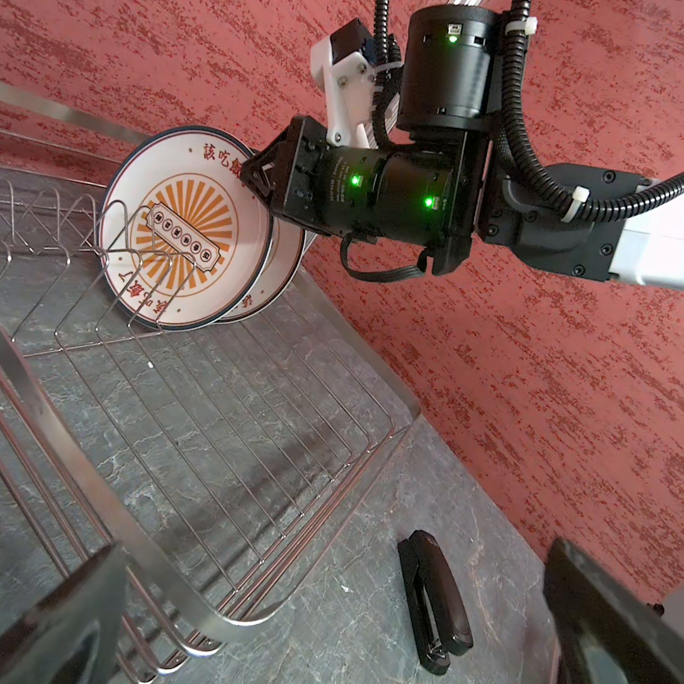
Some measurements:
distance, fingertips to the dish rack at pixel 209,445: 29.2 centimetres
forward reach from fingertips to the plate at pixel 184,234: 33.5 centimetres
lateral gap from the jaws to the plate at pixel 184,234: 13.9 centimetres left
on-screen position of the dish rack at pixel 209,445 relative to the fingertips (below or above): above
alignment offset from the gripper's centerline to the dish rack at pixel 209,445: 10.5 centimetres left; 16.1 centimetres down
